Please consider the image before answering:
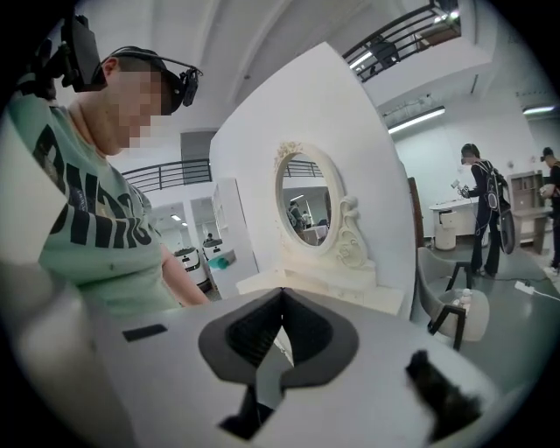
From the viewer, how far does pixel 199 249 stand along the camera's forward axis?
3.37 m

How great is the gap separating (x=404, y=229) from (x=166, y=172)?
16.900 feet

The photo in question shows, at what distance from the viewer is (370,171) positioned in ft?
1.50

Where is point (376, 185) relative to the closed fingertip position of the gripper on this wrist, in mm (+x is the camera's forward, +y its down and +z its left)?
(347, -206, -389)

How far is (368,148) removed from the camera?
435mm

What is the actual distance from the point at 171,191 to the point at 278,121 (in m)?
4.03

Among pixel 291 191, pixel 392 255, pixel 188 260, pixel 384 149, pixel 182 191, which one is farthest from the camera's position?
pixel 182 191

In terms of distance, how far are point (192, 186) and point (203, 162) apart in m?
0.94

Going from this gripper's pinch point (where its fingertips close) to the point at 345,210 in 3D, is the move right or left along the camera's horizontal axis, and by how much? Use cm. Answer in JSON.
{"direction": "right", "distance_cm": 29.2}

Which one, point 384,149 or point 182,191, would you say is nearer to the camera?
point 384,149

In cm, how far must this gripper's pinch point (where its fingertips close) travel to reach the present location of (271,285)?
81.9

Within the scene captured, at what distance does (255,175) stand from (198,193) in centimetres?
324.6

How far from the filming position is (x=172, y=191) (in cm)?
320.6

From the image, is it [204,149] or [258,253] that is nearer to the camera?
[258,253]

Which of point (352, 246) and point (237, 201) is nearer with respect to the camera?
point (352, 246)

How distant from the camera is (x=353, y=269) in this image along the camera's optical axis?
563mm

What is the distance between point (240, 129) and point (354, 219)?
64.95 inches

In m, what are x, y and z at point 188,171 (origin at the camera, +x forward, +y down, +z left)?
(3.507, -1.641, 2.937)

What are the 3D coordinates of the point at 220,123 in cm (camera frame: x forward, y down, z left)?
(375.2, -353.4, 217.0)

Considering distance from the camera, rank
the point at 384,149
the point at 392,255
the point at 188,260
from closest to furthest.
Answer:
the point at 384,149 < the point at 392,255 < the point at 188,260

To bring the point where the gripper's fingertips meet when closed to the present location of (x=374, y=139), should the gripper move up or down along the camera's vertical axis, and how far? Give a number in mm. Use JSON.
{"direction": "up", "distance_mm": 387}

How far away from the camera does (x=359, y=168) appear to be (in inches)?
19.44

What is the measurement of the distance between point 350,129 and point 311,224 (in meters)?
0.56

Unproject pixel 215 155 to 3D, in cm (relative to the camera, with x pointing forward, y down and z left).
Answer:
(284.2, -169.0, 162.3)

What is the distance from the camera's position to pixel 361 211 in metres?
0.53

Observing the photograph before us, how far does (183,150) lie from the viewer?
11.207 feet

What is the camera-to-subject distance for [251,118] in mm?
1123
